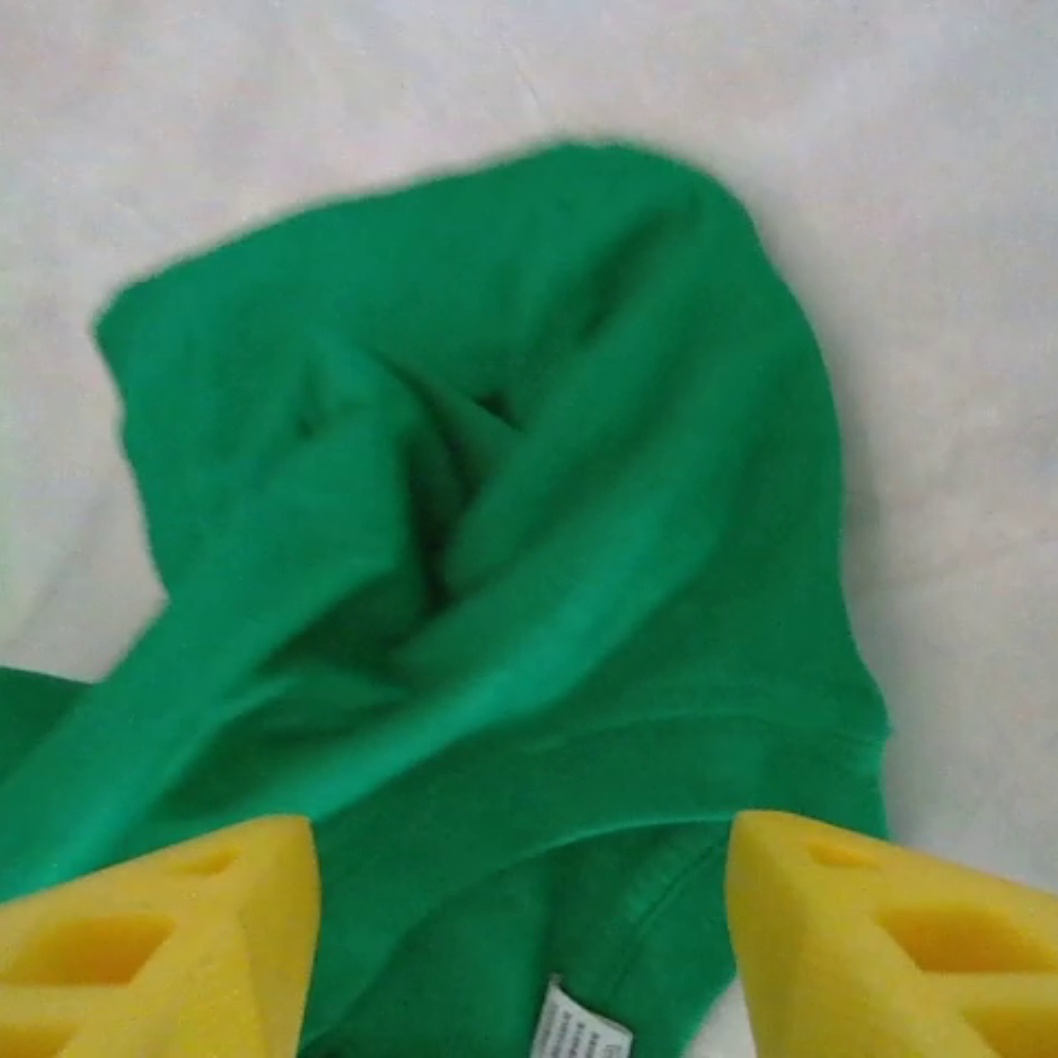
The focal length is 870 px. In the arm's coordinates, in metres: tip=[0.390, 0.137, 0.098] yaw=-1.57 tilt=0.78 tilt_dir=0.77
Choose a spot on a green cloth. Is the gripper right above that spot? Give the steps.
Green cloth: at (483, 439)
Spot straight below the gripper: (738, 758)
Offset right in the picture ≈ -0.046 m
Offset up in the picture ≈ 0.058 m
Picture right, in the arm's axes = (cos(yaw), sin(yaw)) = (cos(-1.57), sin(-1.57)) = (0.001, -1.000)
Picture up, in the arm's axes = (-sin(yaw), cos(yaw)) = (1.000, 0.001)
Move = offset right × picture right + offset up × picture up = -0.046 × (0.001, -1.000) + 0.058 × (1.000, 0.001) = (0.058, 0.046) m
Goal = tip + move = (0.390, 0.137) + (0.058, 0.046) = (0.448, 0.183) m
Distance to move = √(0.058² + 0.046²) = 0.074 m
Lined up (within 0.02 m)? 0.074 ≥ 0.02, so no
